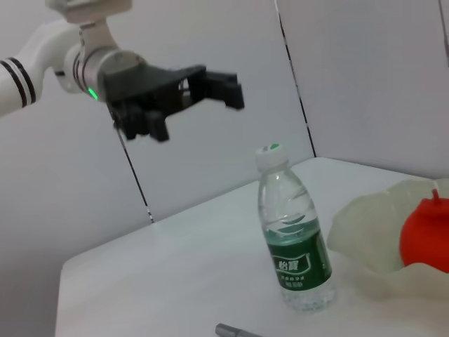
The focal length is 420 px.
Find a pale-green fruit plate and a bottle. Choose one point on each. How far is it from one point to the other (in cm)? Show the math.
Pale-green fruit plate: at (368, 227), depth ≈ 52.2 cm
Bottle: at (292, 236), depth ≈ 42.6 cm
Offset across the image ≈ 10.7 cm
Depth offset = 52.2 − 42.6 = 9.6 cm
Distance = √(offset across the image² + depth offset²) = √(10.7² + 9.6²) = 14.4 cm
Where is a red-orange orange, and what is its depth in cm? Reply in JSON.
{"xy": [426, 234], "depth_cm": 43.4}
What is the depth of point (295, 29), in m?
0.878
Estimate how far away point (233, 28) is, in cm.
88.6
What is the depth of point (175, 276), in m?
0.624
